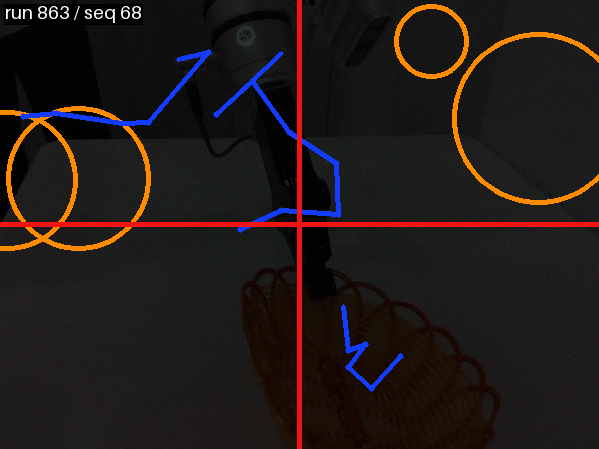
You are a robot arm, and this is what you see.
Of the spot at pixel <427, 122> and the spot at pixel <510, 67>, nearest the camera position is the spot at pixel <510, 67>.
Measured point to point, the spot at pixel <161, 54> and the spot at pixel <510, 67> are 735 mm apart.
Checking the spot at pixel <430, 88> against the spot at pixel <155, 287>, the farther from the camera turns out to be the spot at pixel <430, 88>.
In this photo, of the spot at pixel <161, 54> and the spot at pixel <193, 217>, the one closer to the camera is the spot at pixel <193, 217>.
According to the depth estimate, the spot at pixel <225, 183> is 653 mm from the camera.
